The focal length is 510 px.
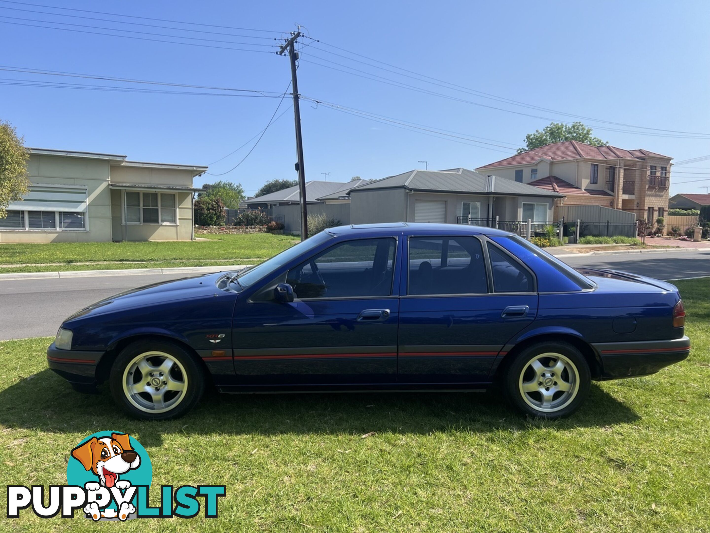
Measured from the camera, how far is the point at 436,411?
13.6 feet

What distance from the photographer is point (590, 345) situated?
155 inches

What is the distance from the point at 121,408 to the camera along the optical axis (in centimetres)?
391

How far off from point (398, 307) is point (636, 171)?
142 feet

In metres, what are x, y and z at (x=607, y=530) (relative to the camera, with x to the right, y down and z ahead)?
(1.32, 1.38, 2.64)

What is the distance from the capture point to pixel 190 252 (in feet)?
67.3

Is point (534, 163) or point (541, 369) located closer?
point (541, 369)

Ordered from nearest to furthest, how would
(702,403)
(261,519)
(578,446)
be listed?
1. (261,519)
2. (578,446)
3. (702,403)

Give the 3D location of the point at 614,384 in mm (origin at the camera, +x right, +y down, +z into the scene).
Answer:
(2464, 1123, 4809)

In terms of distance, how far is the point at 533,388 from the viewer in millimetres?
3975

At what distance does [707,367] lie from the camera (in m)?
5.26

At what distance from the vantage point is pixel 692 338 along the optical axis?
636 cm

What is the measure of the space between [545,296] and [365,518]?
2170mm

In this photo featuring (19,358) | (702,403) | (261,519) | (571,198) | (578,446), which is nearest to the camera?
(261,519)

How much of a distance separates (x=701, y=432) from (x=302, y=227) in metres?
18.1

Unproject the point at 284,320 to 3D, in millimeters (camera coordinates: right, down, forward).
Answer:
(-531, 410, 3832)

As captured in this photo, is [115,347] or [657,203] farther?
[657,203]

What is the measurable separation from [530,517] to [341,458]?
1213 mm

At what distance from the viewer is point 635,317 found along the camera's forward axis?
395cm

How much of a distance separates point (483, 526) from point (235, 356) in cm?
208

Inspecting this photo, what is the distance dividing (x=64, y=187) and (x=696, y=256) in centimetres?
2910

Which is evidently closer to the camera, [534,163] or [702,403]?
[702,403]

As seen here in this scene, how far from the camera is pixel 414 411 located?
414cm
